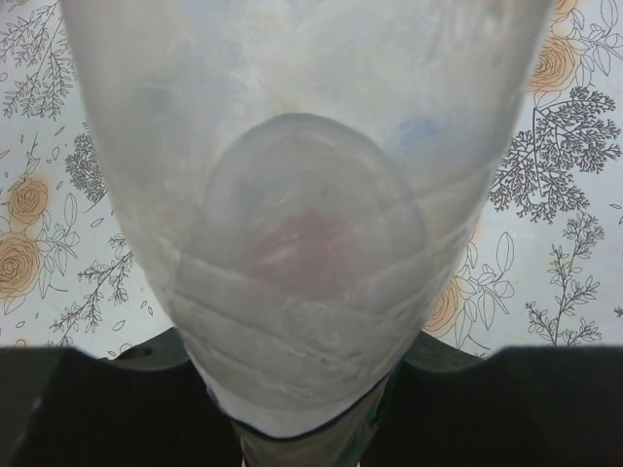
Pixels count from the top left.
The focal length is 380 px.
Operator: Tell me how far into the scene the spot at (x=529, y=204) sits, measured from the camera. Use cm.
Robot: Roughly 19.5 cm.
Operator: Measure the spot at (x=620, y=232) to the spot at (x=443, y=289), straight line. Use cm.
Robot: Roughly 9.1 cm.
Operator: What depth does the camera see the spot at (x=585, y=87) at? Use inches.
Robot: Roughly 8.0 in.
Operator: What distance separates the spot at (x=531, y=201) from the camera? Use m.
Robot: Roughly 0.195 m.
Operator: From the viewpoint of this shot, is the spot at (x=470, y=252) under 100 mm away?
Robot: No.
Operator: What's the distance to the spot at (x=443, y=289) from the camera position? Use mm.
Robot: Roughly 194 mm.
